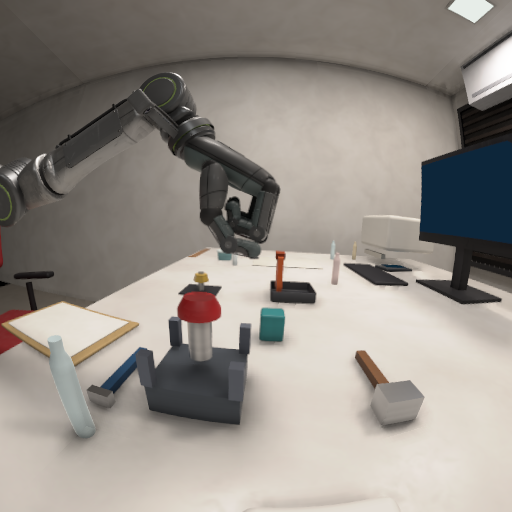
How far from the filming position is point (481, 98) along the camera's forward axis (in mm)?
1377

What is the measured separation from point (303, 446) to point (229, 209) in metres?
0.29

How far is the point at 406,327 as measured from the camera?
0.55 m

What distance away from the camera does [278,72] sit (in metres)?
2.26

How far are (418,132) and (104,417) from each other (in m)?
3.36

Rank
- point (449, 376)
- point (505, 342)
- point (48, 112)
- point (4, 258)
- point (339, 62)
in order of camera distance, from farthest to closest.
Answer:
1. point (4, 258)
2. point (48, 112)
3. point (339, 62)
4. point (505, 342)
5. point (449, 376)

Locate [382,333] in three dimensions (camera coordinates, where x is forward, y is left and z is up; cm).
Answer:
(52.8, -30.2, -18.5)

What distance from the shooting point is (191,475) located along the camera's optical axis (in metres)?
0.18

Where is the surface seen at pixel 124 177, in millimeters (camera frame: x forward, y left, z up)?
(2506, 1502, 897)

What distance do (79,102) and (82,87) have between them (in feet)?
0.82

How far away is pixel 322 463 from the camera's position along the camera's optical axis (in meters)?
0.20

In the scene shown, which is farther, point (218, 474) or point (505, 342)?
point (505, 342)

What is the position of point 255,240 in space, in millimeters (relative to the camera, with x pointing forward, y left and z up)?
(280, 1, 17)

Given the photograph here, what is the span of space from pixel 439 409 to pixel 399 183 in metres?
2.70

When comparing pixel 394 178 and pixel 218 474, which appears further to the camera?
pixel 394 178

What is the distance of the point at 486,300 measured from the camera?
0.70 m

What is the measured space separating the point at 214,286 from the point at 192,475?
2.318ft

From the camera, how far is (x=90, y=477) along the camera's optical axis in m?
0.14

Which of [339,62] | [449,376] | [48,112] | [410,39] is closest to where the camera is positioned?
[449,376]

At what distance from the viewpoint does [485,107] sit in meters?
1.48

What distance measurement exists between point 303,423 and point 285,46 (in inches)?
118.04

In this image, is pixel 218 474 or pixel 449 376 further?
pixel 449 376

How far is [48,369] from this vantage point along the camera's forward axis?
28.7cm
